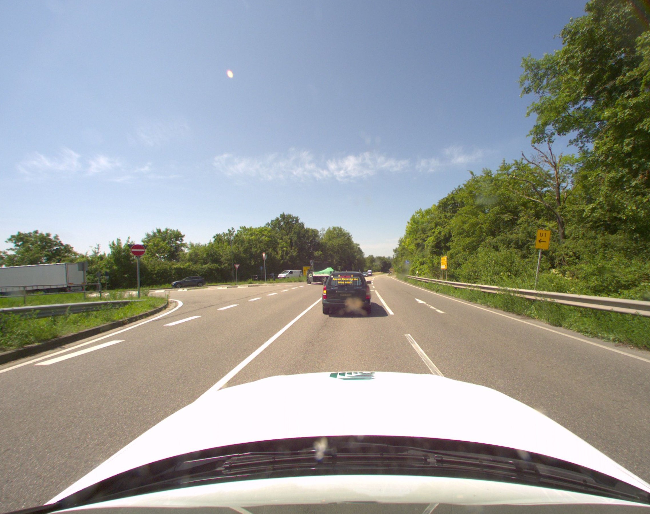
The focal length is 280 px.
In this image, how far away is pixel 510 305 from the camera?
889 cm

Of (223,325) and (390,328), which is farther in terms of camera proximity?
(223,325)

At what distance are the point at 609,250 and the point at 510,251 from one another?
16.1ft

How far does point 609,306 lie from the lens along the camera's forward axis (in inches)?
219

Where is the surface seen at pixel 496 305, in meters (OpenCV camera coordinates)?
(6.42, 1.79, 9.79)

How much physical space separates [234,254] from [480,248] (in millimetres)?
42699

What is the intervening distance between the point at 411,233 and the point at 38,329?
47.0 metres

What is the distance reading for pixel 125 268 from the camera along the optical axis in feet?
140

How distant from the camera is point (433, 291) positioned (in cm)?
1818

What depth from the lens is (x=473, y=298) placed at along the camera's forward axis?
12022 mm

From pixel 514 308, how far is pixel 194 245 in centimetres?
5119

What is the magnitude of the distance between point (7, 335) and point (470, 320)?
10414 millimetres

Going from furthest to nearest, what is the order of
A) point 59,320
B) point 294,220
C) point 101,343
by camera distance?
point 294,220 > point 59,320 > point 101,343

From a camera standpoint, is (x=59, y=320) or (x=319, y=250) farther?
(x=319, y=250)

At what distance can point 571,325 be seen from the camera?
6110 millimetres

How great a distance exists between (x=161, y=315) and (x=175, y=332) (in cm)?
350

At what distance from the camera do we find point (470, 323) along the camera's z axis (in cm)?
722

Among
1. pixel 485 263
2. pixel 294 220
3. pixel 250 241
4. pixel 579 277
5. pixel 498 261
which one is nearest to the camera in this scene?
pixel 579 277

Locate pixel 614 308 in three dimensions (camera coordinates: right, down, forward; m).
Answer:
(6.20, 1.07, 5.40)

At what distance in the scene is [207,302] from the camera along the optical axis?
13.7m

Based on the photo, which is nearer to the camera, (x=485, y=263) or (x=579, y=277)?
(x=579, y=277)

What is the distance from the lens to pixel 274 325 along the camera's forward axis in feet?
24.9

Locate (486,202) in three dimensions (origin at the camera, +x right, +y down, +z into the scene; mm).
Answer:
(10711, -3526, 17612)
